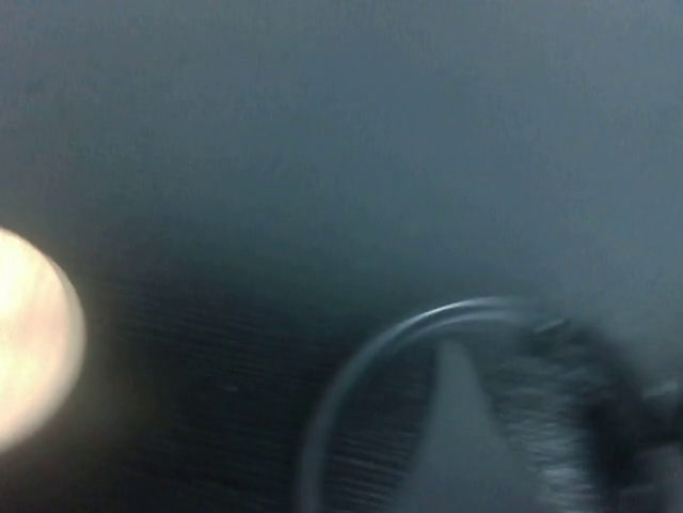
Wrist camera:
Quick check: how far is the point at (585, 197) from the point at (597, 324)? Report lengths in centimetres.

7.2cm

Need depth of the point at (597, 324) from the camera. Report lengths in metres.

0.345m

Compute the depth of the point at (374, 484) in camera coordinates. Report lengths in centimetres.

31.9cm

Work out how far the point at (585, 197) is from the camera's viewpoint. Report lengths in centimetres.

36.3cm

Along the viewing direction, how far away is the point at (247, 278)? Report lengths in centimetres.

34.7cm

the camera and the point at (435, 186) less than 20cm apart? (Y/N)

N

